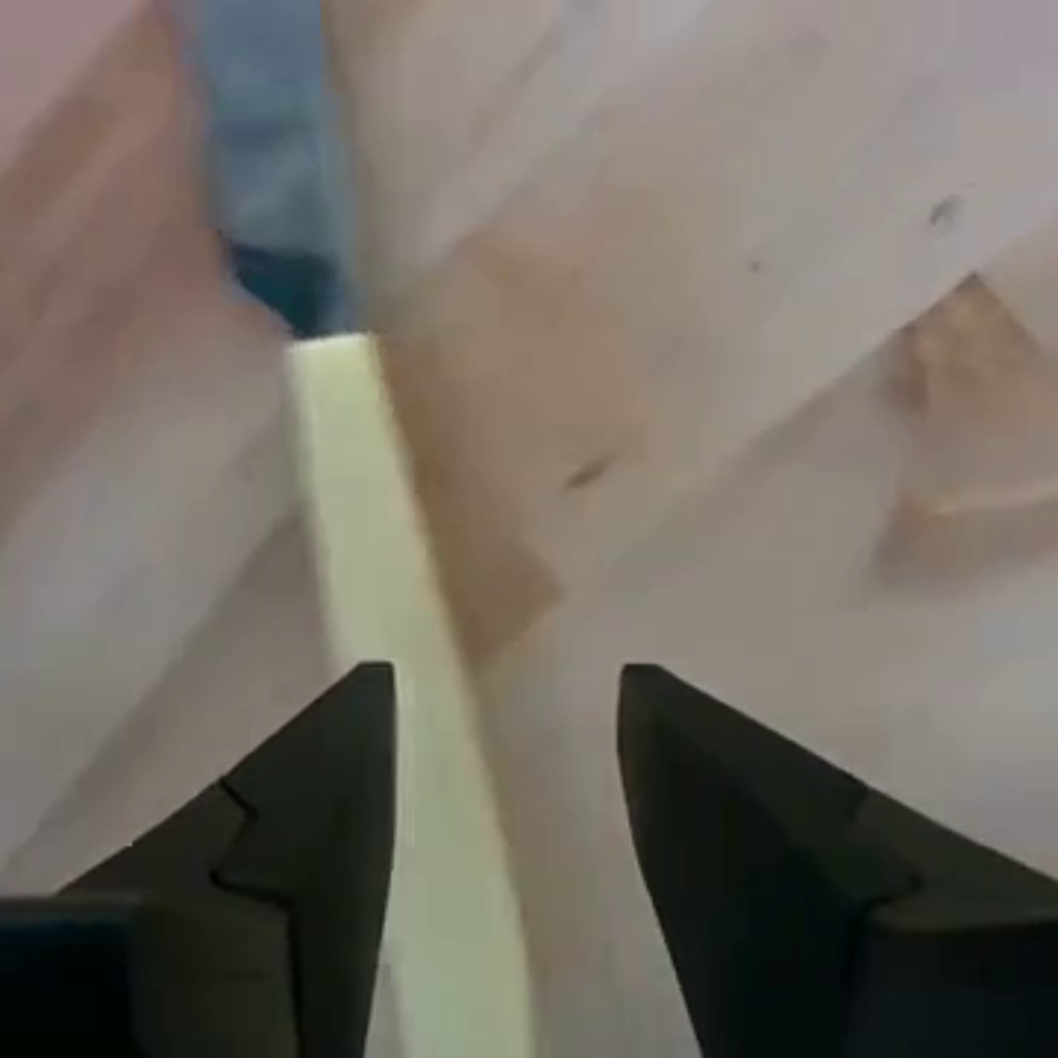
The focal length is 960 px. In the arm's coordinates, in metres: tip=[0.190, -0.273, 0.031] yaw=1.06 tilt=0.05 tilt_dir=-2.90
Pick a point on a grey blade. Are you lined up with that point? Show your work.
Grey blade: pixel (260, 48)
Spot straight below the gripper: (502, 624)
Error right in the image ≈ -0.030 m
Error up in the image ≈ 0.072 m
Image right, in the arm's axes = (cos(yaw), sin(yaw)) = (cos(1.06), sin(1.06)) = (0.489, 0.872)
Image up, in the arm's axes = (-sin(yaw), cos(yaw)) = (-0.872, 0.489)
Move = error right × image right + error up × image up = -0.030 × (0.489, 0.872) + 0.072 × (-0.872, 0.489) = (-0.077, 0.009) m
New position = tip + move = (0.190, -0.273) + (-0.077, 0.009) = (0.113, -0.264) m
Distance to move = √((-0.077)² + 0.009²) = 0.078 m
Lined up (within 0.02 m)? 0.078 ≥ 0.02, so no
